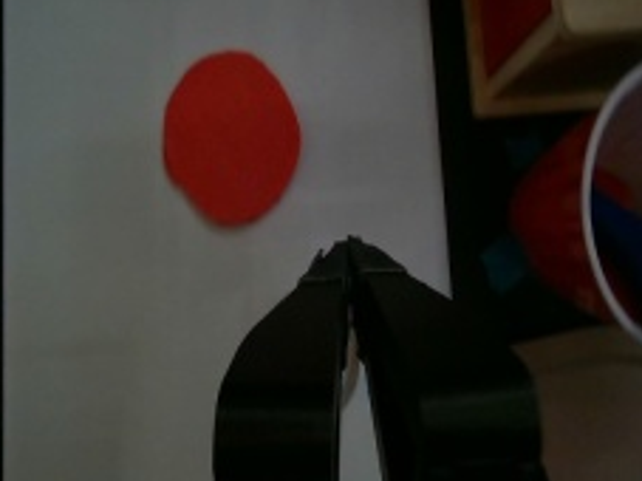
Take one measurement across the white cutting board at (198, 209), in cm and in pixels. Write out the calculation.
Real size ~ 28.0 cm
Edge pixels: (7, 209), (442, 209)
Size in the image = 442 - 7 = 435 px
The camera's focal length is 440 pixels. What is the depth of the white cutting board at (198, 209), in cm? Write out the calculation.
Distance = focal length * real size / size in the image = 440 * 28.0 / 435 = 28.3 cm
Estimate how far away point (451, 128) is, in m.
0.299
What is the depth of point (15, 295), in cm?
27.3
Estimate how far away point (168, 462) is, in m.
0.266
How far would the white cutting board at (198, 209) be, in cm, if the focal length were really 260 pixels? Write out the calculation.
Distance = focal length * real size / size in the image = 260 * 28.0 / 435 = 16.7 cm
